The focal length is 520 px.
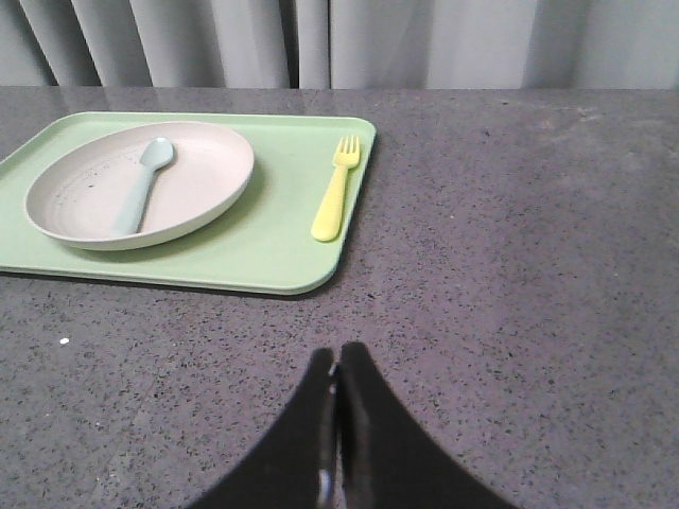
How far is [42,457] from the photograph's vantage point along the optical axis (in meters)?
0.29

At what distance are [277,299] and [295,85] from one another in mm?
406

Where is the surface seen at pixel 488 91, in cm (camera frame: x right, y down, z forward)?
(17.8, -17.6, 61.3)

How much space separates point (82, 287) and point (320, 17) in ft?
1.33

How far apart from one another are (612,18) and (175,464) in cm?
60.1

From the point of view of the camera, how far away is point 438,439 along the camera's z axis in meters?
0.28

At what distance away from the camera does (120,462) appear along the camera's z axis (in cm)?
28.4

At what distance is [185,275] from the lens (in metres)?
0.39

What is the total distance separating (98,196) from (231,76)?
0.28m

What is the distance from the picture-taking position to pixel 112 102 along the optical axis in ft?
2.19

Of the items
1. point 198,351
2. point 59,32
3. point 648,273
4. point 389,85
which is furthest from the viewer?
point 59,32

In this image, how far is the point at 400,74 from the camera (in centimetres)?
65.4

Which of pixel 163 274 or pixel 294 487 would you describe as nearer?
pixel 294 487

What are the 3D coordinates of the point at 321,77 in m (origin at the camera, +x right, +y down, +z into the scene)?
(-0.018, -0.207, 0.659)

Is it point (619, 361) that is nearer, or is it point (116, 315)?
point (619, 361)

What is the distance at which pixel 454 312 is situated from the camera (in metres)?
0.35

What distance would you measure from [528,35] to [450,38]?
8.7cm

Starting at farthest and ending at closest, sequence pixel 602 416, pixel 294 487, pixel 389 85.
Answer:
1. pixel 389 85
2. pixel 602 416
3. pixel 294 487

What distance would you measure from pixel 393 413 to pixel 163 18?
69.4cm

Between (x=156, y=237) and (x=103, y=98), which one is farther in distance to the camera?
(x=103, y=98)

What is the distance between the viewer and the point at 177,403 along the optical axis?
1.018 feet

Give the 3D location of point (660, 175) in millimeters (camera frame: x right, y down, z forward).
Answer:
(279, -57, 454)

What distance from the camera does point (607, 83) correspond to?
612 millimetres
